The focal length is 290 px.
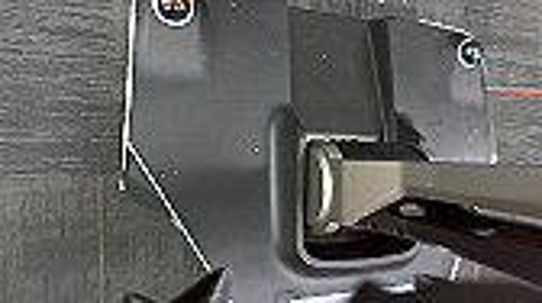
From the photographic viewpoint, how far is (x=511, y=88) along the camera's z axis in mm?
988

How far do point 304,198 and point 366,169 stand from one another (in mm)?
104

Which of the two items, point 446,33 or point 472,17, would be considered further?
point 472,17

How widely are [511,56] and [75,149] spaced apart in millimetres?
1337

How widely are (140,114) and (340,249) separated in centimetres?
34.2

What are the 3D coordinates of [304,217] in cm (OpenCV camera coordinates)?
(5.1, 7.9, 39.3)

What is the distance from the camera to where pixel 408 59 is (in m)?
0.52

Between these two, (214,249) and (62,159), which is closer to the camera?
(214,249)

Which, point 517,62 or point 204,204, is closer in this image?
point 204,204

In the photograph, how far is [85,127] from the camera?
1.985 feet

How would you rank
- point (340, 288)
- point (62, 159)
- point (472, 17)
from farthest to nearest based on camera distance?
1. point (472, 17)
2. point (62, 159)
3. point (340, 288)

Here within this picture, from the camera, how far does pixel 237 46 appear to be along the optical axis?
42.2cm

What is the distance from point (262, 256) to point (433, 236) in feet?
0.71

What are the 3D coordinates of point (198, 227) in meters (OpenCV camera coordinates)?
(-0.089, 0.088, 0.376)

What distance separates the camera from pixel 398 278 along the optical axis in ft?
1.50

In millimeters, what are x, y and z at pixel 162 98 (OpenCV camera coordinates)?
(-138, -81, 381)

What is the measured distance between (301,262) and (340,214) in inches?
4.07

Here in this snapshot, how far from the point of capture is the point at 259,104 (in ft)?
1.38

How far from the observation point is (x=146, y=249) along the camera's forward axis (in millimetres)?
649

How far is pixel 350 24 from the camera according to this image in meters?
0.55

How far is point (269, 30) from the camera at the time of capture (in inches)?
17.39

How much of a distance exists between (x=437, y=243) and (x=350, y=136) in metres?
0.26

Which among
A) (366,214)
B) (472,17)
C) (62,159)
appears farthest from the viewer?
(472,17)
